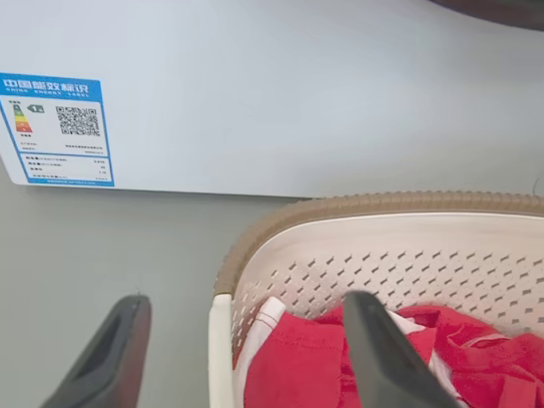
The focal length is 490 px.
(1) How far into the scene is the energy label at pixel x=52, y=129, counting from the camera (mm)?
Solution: 329 millimeters
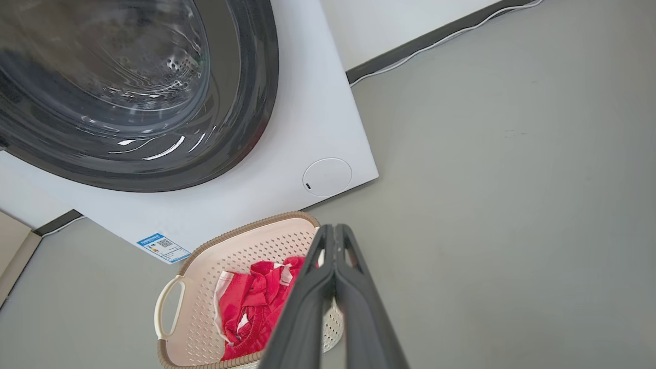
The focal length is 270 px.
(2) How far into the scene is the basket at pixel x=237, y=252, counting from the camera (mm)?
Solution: 527 millimeters
